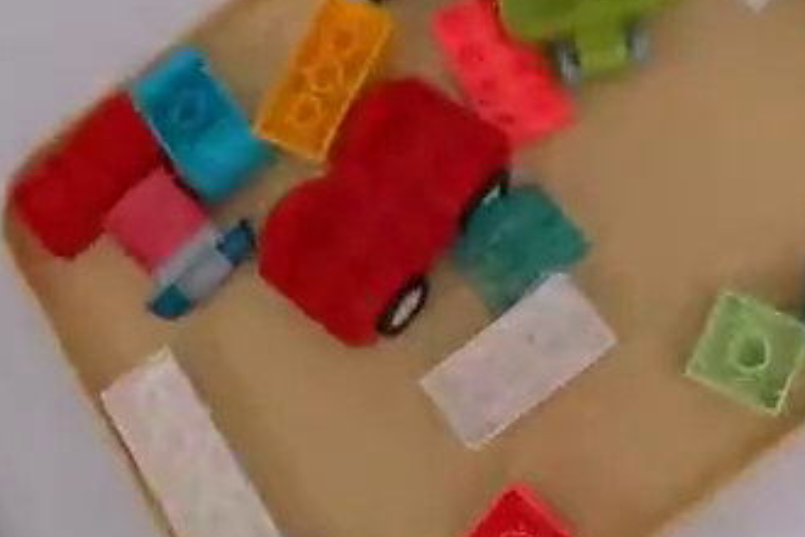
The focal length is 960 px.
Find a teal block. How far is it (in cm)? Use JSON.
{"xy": [520, 240], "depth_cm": 34.3}
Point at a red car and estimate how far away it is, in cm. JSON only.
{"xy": [352, 240], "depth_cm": 34.8}
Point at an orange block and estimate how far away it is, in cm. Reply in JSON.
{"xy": [303, 108], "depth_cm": 36.8}
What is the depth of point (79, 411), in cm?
38.0
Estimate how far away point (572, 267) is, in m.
0.353
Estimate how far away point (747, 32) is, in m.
0.360
